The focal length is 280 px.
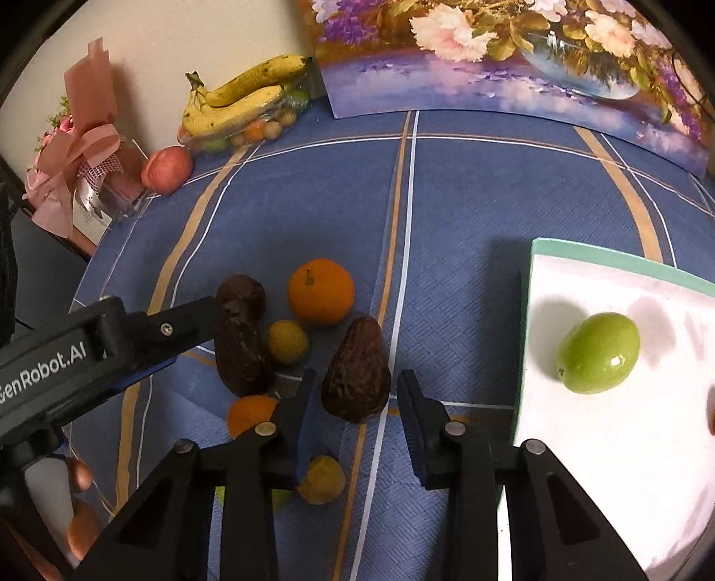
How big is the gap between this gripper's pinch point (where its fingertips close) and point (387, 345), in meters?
0.03

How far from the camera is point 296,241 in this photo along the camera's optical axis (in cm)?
19.8

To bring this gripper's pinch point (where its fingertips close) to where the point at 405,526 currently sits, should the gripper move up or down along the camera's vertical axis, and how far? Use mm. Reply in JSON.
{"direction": "down", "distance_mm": 76}

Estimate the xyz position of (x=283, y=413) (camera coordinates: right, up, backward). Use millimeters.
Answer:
(-25, -37, -89)

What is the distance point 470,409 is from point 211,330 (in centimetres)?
13.0

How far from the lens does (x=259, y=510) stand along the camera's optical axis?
0.05m

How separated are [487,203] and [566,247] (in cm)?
7.0

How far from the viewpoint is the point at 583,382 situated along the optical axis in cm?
8.8

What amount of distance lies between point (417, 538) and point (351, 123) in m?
0.37

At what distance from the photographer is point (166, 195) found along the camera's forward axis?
331mm

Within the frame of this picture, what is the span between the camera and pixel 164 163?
286 millimetres

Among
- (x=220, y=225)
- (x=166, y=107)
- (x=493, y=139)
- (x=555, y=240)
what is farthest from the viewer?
(x=166, y=107)

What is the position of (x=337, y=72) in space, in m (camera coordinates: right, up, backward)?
(-0.021, 0.263, -0.223)

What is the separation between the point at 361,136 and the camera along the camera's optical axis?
0.24 m

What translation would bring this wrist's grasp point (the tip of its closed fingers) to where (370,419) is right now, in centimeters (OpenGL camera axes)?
(0.6, -2.3, -0.6)

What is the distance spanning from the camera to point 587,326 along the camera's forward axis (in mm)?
94

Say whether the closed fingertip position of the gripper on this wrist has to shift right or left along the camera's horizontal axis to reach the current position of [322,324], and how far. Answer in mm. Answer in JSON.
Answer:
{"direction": "left", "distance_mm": 20}

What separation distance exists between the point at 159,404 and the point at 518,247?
0.29 meters

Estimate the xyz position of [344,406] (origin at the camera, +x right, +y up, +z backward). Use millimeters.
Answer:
(-5, -46, -120)

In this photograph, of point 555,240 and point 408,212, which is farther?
point 408,212

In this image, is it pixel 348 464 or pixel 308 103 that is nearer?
pixel 348 464

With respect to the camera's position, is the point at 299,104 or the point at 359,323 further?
the point at 299,104

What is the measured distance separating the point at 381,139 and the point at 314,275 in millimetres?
172

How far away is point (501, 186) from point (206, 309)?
0.21 metres

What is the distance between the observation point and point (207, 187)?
0.29m

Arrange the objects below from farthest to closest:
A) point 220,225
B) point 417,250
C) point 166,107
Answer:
point 166,107, point 220,225, point 417,250

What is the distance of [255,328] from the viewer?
14.7 centimetres
